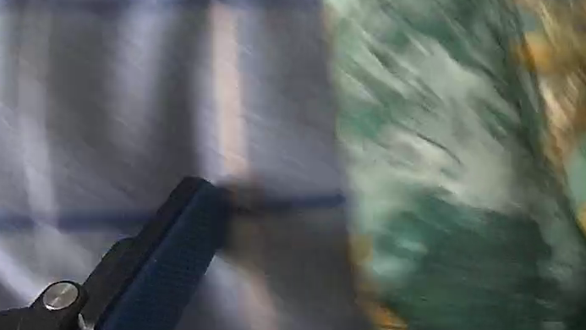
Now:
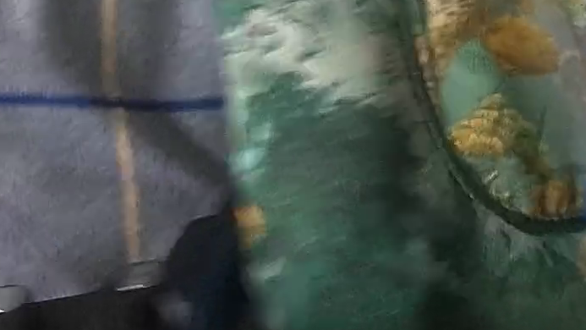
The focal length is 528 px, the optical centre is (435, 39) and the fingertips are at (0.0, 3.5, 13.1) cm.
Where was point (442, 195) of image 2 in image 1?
[576, 275]
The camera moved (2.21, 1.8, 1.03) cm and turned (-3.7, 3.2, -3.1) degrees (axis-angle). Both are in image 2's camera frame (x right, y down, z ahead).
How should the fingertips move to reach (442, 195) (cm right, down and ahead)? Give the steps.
Match in image 1: (576, 275)
Lens distortion: too large to triangulate
Depth by eye ≈ 11.3 cm
Right of the camera = (x − centre x) × depth ÷ focal length = (442 − 435) × 11.3 ÷ 528 = 0.1 cm
Down from the camera = (y − centre y) × depth ÷ focal length = (195 − 39) × 11.3 ÷ 528 = 3.3 cm
From the fingertips = (right, down, depth) − fingertips = (0.1, 3.3, 11.3) − (0.0, 3.5, 13.1) = (0.1, -0.2, -1.8) cm
Between the fingers? yes
